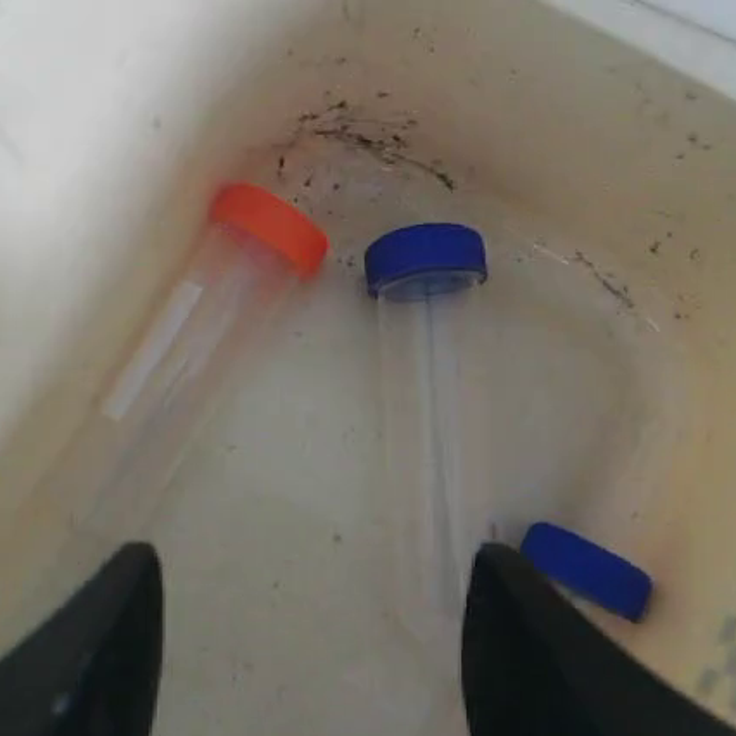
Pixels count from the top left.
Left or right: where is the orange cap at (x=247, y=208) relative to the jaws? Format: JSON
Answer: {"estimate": "left"}
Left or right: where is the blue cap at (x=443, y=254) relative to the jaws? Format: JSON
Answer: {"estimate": "right"}
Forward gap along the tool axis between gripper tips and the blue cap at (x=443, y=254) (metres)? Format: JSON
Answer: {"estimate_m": 0.128}
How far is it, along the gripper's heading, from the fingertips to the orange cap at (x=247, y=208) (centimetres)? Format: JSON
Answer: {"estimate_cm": 13.8}
